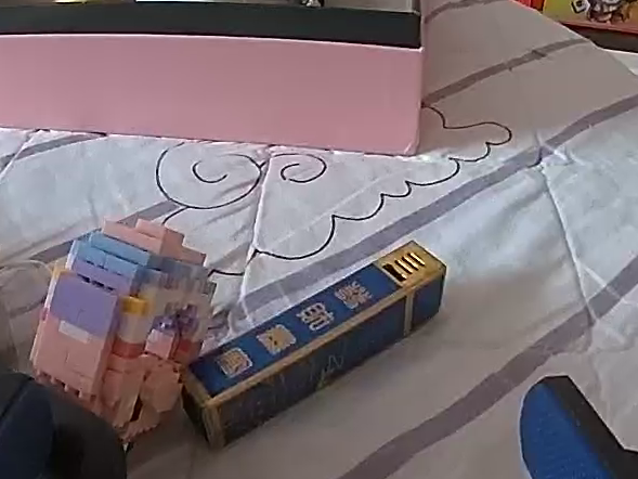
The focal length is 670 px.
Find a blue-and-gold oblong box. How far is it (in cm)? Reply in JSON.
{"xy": [261, 372], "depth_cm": 15.9}
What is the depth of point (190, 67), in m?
0.254
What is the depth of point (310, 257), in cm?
21.5
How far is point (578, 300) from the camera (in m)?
0.193
